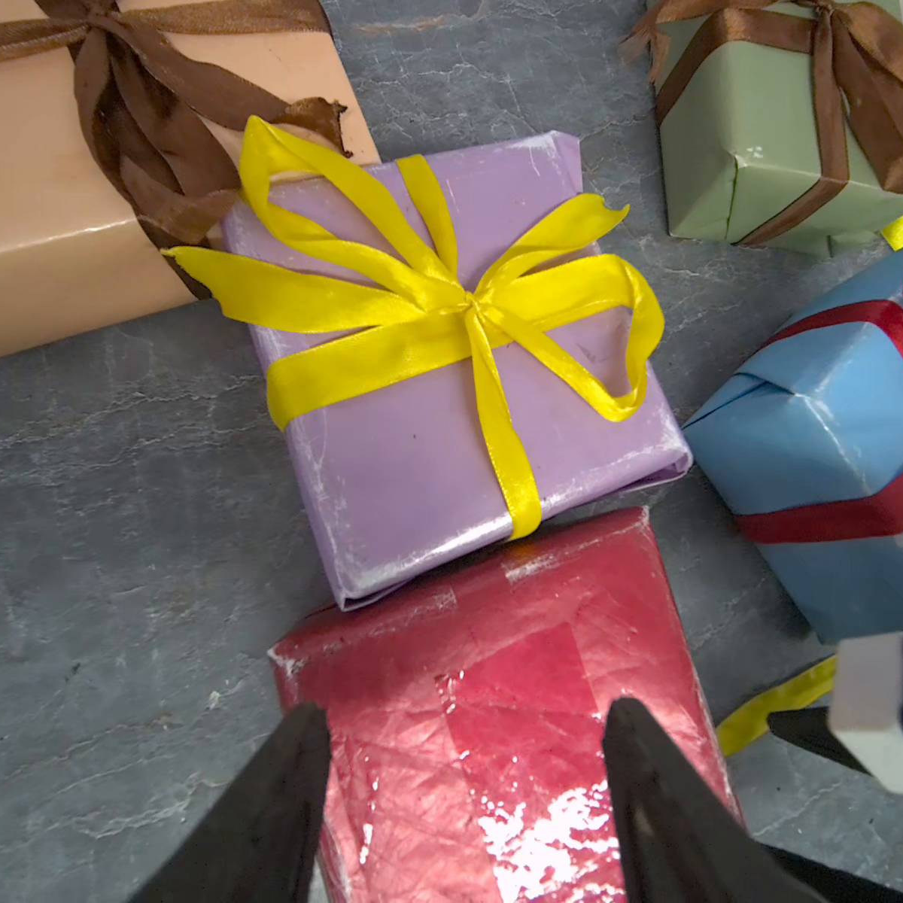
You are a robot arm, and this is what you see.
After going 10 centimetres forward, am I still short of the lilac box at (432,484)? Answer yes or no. no
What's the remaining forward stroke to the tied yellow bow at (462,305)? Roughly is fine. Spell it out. eleven centimetres
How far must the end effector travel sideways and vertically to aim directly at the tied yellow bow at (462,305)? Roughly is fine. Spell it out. zero centimetres to the right, five centimetres up
